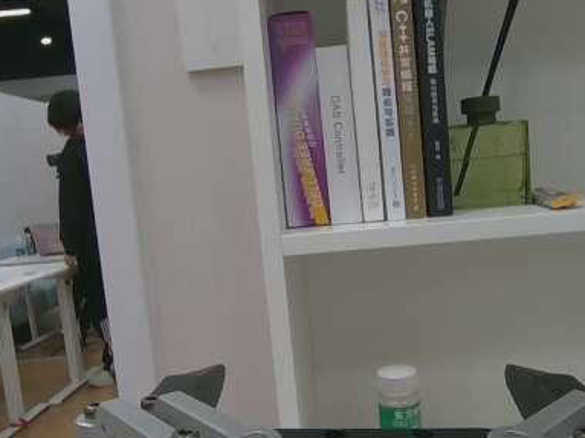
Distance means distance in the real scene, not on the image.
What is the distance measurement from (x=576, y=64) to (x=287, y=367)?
51.7 centimetres

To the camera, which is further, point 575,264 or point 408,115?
point 575,264

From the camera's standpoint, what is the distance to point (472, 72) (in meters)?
0.738

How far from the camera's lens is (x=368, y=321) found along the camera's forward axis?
2.537 ft

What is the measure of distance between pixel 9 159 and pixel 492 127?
18.332 ft

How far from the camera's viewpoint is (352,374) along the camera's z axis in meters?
0.781

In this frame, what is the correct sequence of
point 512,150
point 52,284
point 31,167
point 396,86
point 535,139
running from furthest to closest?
1. point 31,167
2. point 52,284
3. point 535,139
4. point 512,150
5. point 396,86

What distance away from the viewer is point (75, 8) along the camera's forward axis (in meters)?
0.771

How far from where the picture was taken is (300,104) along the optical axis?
0.578m

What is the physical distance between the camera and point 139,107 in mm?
785

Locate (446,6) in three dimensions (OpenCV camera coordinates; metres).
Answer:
(0.185, -0.254, 0.714)

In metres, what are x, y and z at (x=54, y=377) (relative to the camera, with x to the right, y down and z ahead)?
(-1.493, 1.003, 3.850)

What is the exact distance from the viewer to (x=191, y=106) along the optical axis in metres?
0.777

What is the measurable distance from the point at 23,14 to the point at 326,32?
6.069 metres

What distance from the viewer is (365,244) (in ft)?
1.722

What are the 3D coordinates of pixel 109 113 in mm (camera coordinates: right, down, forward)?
(-230, -132, 779)

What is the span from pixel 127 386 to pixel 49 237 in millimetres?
3973

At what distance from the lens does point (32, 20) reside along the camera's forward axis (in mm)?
5983

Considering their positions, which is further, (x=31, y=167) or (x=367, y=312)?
(x=31, y=167)

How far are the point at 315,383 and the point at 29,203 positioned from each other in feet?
17.794

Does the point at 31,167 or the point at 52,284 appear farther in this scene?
the point at 31,167

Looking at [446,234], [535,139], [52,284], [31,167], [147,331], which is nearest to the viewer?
[446,234]

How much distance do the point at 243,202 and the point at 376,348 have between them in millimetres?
257
